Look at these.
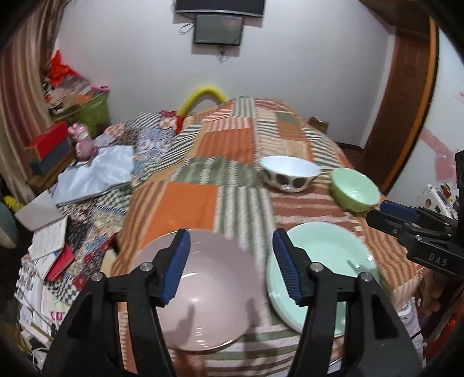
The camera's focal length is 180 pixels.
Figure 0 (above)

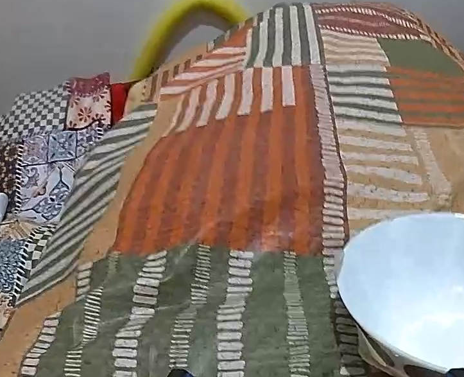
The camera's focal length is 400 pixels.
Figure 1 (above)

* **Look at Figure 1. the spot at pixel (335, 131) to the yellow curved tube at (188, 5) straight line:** 1.150 m.
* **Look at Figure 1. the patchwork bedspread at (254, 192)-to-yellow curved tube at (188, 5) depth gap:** 1.005 m.
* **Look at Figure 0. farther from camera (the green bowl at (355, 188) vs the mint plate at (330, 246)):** The green bowl.
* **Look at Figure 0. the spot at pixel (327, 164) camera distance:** 0.549 m.
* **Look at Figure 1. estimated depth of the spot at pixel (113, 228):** 0.321 m.
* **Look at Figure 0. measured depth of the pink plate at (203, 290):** 0.211 m.
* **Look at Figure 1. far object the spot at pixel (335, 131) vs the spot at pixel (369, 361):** The spot at pixel (335, 131).
